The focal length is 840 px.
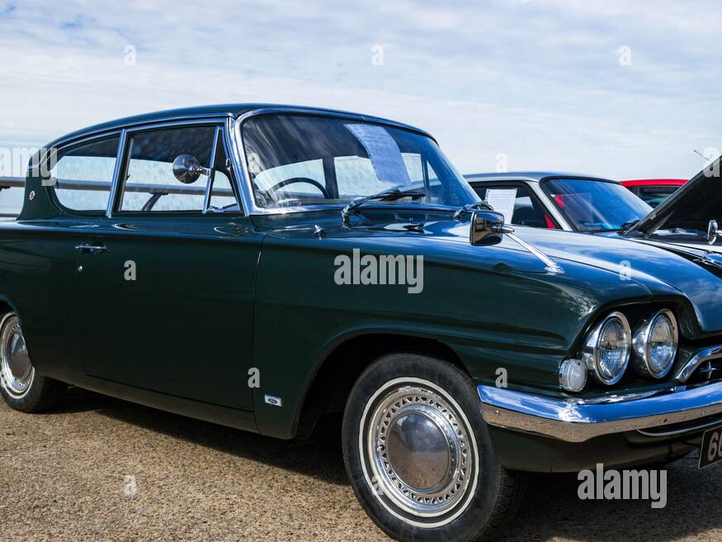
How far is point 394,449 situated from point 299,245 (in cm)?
88

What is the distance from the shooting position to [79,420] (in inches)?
193

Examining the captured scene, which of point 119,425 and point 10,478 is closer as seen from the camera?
point 10,478

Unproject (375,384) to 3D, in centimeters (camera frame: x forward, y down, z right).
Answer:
(311, 42, 6)

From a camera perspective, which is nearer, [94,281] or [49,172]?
[94,281]

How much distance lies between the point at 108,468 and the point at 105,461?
0.40ft

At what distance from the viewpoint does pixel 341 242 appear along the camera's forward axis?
3230 millimetres

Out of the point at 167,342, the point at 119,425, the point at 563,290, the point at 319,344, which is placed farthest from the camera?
the point at 119,425

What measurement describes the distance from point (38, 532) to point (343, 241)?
5.30 feet

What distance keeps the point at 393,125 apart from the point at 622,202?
2.85m

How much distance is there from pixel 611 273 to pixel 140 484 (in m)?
2.29

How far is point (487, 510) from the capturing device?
9.25 ft

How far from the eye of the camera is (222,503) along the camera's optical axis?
11.6 ft

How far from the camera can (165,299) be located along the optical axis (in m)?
3.82

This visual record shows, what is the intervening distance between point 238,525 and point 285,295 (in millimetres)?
925

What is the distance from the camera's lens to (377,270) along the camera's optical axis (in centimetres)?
306

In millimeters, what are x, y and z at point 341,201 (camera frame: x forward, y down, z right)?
(3828, -314, -89)

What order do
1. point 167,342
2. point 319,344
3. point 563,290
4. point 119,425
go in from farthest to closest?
point 119,425 → point 167,342 → point 319,344 → point 563,290

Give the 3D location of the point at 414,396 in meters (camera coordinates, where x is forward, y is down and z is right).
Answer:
(3.02, 0.45, 0.19)

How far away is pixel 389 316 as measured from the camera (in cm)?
297

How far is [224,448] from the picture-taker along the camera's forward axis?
434cm

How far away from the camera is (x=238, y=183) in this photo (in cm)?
374

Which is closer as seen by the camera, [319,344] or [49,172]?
[319,344]
